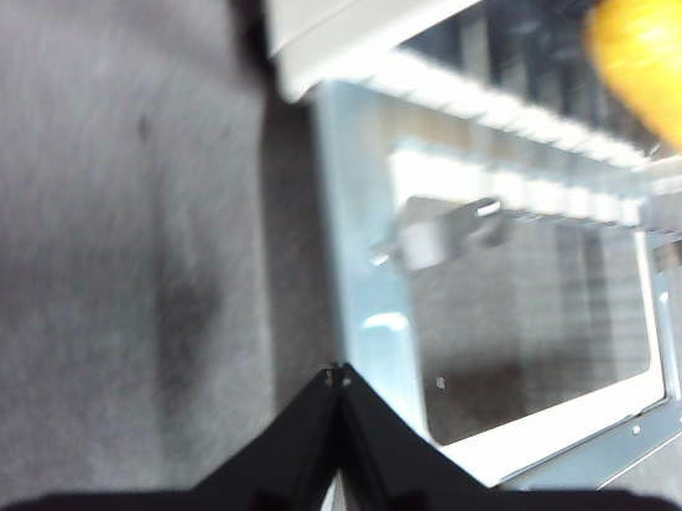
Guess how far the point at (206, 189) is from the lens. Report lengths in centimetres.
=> 19.1 centimetres, roughly.
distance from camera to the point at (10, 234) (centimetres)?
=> I'd estimate 14.9 centimetres.
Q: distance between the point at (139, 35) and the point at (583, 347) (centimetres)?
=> Around 30.7 centimetres, point to point.
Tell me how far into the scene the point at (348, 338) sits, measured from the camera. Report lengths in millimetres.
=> Looks like 164 millimetres.
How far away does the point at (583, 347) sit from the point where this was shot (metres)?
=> About 0.357 metres.
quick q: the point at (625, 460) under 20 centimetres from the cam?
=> no
